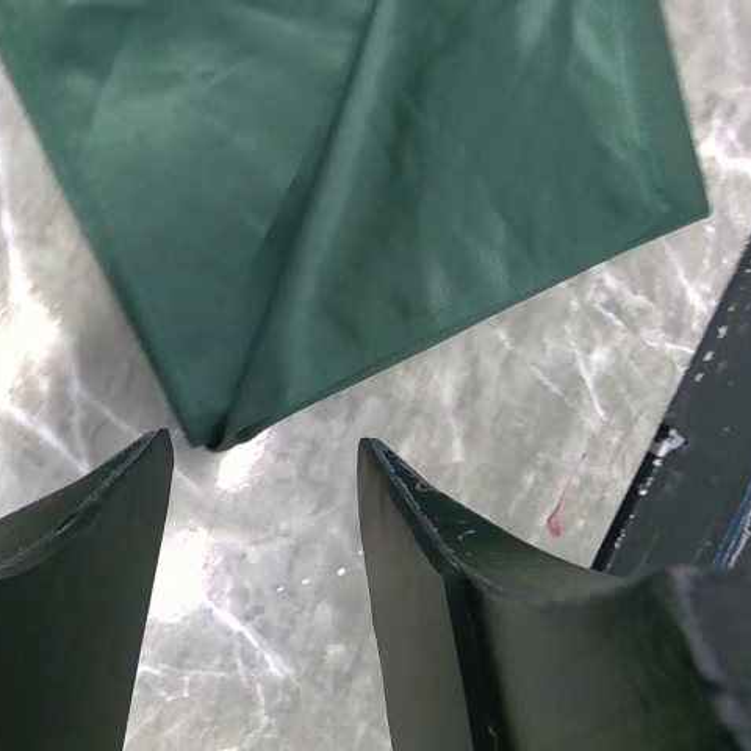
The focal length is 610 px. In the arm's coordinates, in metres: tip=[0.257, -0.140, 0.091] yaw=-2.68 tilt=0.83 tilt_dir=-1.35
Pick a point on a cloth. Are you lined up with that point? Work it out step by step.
Cloth: pixel (312, 186)
Where the gripper would land, going straight down: (229, 420)
Gap right in the image ~ 0.033 m
Gap up in the image ~ 0.082 m
Image right, in the arm's axes = (cos(yaw), sin(yaw)) = (cos(-2.68), sin(-2.68)) = (-0.895, -0.445)
Image up, in the arm's axes = (-sin(yaw), cos(yaw)) = (0.445, -0.895)
Move = gap right * image right + gap up * image up = 0.033 * (-0.895, -0.445) + 0.082 * (0.445, -0.895) = (0.007, -0.088) m
Goal = tip + move = (0.257, -0.140) + (0.007, -0.088) = (0.264, -0.228) m
Distance to move = sqrt(0.007**2 + (-0.088)**2) = 0.088 m
Lined up (within 0.02 m)? 0.088 >= 0.02, so no
